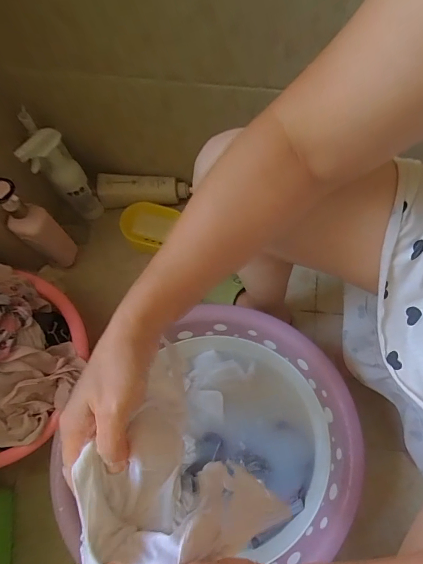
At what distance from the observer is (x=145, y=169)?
3.093 feet

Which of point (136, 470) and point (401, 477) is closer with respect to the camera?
point (136, 470)

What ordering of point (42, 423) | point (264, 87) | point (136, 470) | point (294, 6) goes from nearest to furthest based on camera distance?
point (136, 470)
point (294, 6)
point (42, 423)
point (264, 87)

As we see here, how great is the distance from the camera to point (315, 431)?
633 mm

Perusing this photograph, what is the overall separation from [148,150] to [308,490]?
0.810 meters

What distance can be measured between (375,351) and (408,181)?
31.9 cm

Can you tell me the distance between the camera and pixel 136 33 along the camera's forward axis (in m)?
0.683

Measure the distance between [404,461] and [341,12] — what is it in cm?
79.0

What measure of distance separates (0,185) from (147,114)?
0.307 metres

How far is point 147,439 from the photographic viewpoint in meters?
0.277

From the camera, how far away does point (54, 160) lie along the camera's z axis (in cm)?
83.5

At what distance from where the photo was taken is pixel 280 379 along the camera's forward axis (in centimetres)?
69.2

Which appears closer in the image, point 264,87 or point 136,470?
point 136,470

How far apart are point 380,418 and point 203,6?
80.4 cm

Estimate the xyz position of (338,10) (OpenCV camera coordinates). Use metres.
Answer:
(0.187, -0.367, 0.549)

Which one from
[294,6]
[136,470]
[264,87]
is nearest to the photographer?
[136,470]

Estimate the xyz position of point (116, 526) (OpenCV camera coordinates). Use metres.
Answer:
(-0.075, 0.196, 0.250)

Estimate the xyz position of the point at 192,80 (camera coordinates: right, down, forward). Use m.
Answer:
(-0.024, -0.352, 0.731)

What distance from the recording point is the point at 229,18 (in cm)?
64.0

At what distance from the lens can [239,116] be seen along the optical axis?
768 mm

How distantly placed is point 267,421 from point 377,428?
0.256 meters

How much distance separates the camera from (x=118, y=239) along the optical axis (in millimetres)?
986
